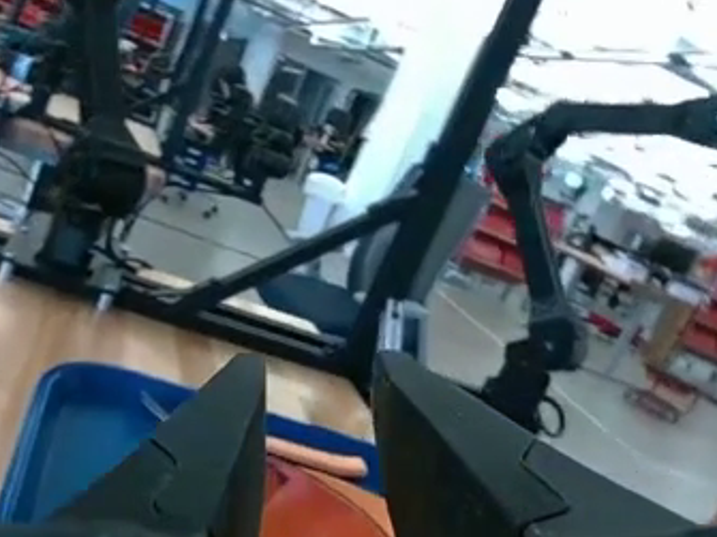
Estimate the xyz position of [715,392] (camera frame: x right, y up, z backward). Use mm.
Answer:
(2576, -905, -5432)

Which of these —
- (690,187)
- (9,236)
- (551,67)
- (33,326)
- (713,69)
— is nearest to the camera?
(33,326)

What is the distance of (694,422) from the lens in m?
5.466

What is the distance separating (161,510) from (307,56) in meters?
4.945

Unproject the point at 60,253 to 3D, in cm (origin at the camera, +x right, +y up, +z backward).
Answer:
(-31.9, 1.6, -70.9)

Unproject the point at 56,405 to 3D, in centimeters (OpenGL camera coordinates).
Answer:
(-22.6, -10.3, -49.4)

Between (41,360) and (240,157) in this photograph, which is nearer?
(41,360)

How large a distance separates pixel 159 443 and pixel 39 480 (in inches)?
15.95

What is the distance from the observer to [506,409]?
985 millimetres

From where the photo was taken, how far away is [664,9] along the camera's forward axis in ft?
13.737

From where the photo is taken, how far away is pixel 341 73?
189.87 inches

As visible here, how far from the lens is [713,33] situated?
4.211 meters

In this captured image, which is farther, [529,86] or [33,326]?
[529,86]

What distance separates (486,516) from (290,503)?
176 millimetres

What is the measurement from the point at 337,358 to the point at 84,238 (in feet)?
1.096

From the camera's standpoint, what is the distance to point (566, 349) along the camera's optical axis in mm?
921

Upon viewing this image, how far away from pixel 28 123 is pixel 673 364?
4.981 metres

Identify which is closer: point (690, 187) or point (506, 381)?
point (506, 381)

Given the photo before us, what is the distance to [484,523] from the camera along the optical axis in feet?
0.225

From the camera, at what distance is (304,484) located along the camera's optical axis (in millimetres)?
233

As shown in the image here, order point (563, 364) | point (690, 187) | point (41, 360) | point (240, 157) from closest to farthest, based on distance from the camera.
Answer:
point (41, 360), point (563, 364), point (240, 157), point (690, 187)

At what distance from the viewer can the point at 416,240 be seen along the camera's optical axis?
835 mm

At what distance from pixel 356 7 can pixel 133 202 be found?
4347mm
